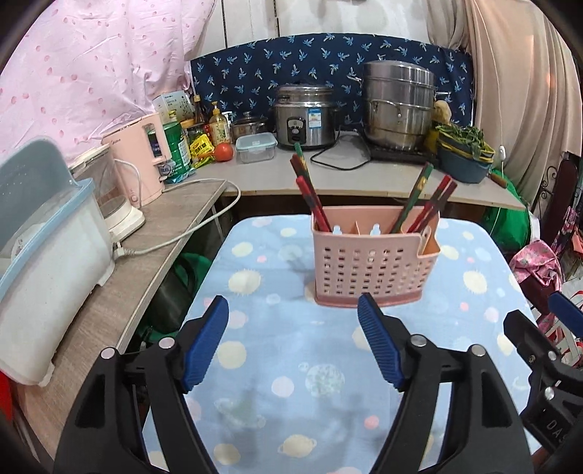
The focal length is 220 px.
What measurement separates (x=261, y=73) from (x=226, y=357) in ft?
3.65

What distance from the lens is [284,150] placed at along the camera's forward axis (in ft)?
2.79

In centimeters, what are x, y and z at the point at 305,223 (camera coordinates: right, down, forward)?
(3.3, -3.1, 52.3)

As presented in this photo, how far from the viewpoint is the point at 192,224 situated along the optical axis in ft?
1.44

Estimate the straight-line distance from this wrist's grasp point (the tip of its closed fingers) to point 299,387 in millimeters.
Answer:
197

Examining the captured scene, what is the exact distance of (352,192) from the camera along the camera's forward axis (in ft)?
1.85

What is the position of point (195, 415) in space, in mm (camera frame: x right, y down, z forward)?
(-129, 239, 208)

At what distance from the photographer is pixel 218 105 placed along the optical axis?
1.00 meters

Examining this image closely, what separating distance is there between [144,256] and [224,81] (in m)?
0.97

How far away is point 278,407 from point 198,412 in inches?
4.34

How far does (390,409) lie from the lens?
199mm

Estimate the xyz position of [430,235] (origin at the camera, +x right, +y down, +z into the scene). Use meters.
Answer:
(0.212, -0.002, 0.295)

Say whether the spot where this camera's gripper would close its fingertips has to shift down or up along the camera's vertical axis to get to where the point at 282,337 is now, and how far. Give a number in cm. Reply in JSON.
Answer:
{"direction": "down", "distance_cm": 11.2}

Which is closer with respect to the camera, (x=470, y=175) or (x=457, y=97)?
(x=470, y=175)

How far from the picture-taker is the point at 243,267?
427 mm

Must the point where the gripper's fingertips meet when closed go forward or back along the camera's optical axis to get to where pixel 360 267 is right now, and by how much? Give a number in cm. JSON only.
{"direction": "forward", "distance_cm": 15.0}

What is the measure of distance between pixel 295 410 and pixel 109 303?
1.118 feet

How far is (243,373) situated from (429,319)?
0.29 meters

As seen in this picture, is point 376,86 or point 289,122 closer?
point 376,86

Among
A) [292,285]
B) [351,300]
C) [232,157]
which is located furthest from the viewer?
[232,157]

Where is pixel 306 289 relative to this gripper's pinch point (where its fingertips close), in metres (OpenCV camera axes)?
(0.025, 0.055, 0.243)

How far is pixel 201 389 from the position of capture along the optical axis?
241mm

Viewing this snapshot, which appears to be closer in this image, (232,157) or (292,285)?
(292,285)

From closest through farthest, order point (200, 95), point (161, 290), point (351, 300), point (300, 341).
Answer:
point (300, 341) < point (351, 300) < point (161, 290) < point (200, 95)

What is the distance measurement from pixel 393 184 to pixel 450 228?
20.7cm

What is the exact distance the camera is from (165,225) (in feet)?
1.46

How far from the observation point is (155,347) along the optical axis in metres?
0.07
